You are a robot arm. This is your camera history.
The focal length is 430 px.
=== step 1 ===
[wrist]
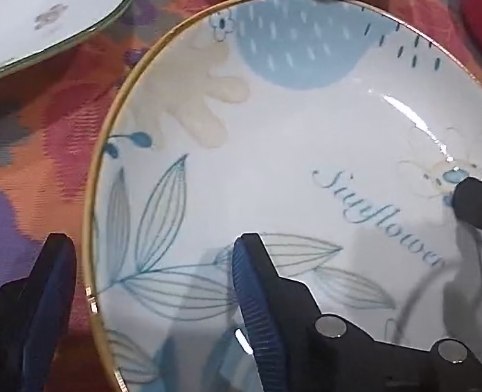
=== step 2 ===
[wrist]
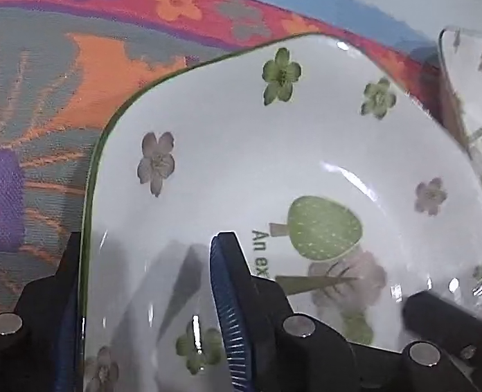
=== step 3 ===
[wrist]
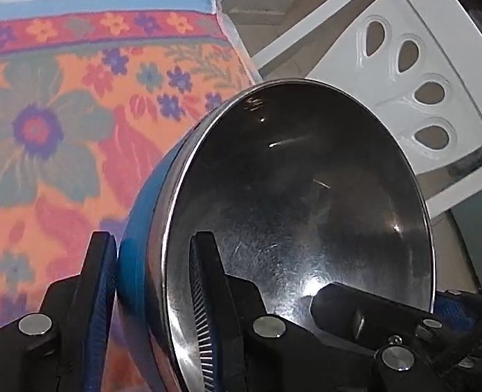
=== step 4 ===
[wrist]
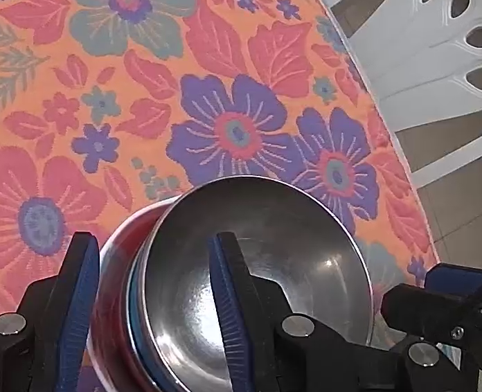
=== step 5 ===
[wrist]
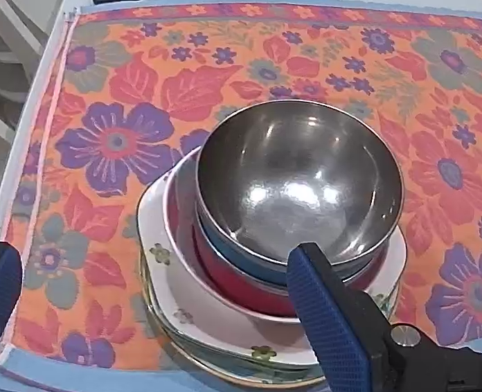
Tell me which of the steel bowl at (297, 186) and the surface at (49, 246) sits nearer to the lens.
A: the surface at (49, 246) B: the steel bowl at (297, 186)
B
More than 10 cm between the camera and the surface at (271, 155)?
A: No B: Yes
B
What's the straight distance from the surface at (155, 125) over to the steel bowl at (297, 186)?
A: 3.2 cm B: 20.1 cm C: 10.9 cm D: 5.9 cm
B
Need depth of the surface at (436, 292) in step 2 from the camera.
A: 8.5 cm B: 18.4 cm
B
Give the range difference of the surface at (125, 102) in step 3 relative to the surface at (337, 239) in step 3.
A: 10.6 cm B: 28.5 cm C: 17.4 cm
C
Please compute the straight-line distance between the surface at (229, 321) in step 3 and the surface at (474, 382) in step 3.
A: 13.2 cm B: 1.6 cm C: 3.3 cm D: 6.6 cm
D
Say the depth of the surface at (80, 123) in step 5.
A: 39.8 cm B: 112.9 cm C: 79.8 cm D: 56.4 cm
A
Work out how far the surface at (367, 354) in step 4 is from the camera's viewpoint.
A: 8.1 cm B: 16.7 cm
A
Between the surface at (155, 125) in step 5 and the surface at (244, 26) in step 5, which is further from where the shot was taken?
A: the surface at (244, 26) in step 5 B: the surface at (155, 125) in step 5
A
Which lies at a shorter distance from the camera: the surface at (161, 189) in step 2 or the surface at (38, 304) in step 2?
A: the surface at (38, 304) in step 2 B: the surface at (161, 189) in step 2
A
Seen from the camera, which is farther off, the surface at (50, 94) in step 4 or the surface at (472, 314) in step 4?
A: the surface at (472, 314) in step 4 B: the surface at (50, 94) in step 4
B
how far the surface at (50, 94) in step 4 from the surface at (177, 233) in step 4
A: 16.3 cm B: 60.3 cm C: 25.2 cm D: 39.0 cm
A
